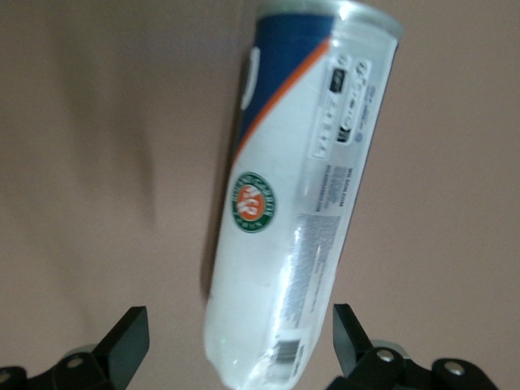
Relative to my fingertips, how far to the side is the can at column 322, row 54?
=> Right by 0.036 metres.
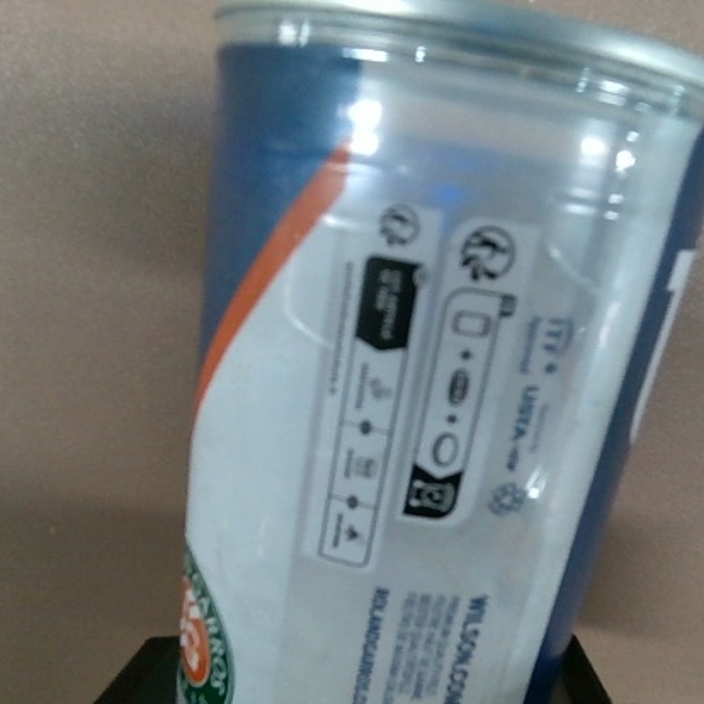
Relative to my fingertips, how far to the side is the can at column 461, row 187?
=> Right by 0.016 metres.
